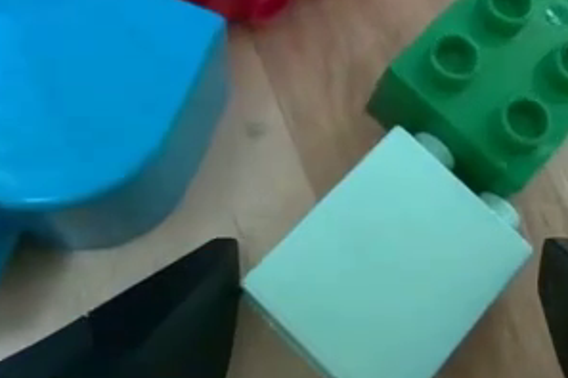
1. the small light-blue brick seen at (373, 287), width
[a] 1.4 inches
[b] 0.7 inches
a
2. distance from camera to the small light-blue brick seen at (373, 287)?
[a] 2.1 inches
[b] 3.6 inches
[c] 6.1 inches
b
